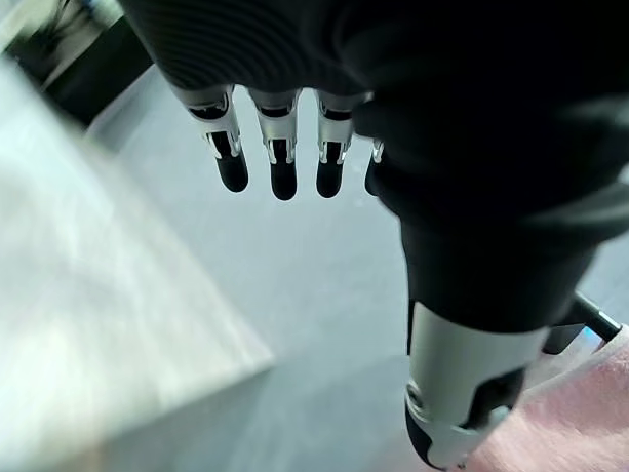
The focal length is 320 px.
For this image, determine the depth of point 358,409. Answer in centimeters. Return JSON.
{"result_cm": 27.5}
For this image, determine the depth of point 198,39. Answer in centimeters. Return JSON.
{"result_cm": 7.5}
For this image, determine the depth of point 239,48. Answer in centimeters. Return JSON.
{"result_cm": 7.5}
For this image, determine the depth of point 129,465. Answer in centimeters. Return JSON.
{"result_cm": 18.4}
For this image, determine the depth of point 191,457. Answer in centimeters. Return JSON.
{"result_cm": 28.7}
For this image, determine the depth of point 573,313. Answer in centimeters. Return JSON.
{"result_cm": 24.9}
